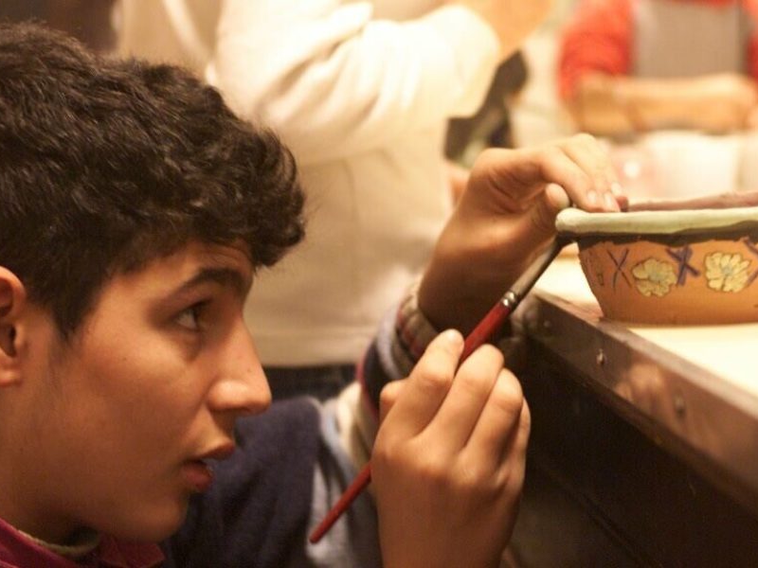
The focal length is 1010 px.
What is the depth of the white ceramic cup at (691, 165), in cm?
132.6
